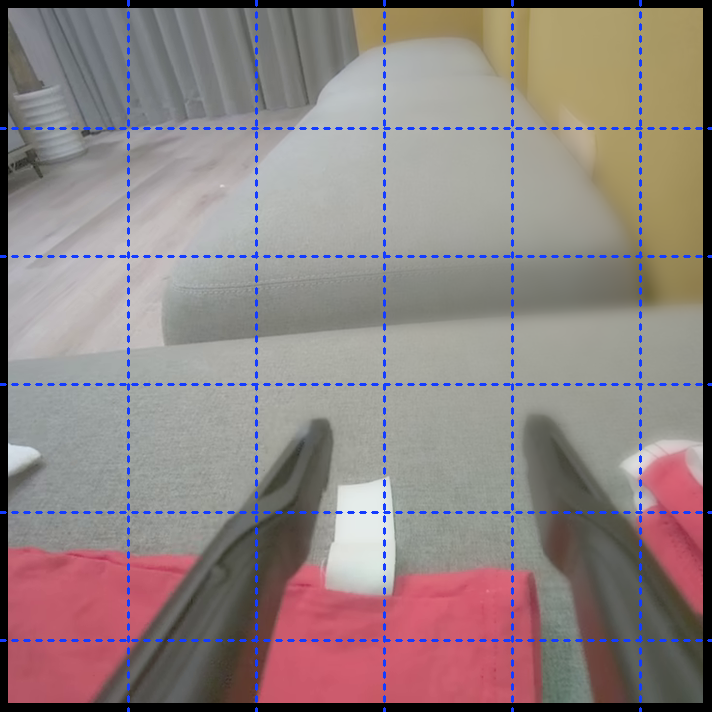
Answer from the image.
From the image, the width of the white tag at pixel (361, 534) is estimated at 26 mm.
